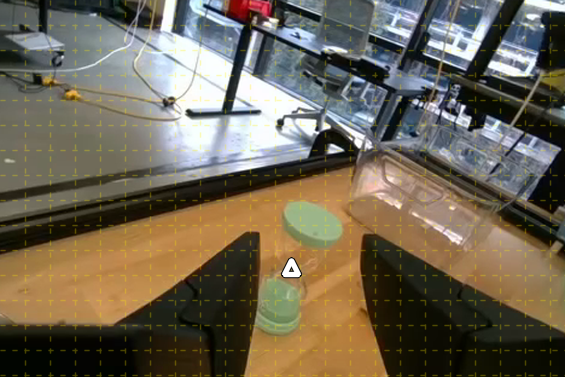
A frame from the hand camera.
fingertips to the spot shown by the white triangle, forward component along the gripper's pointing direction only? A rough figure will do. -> ~6 in
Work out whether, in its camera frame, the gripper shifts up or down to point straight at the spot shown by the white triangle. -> Down
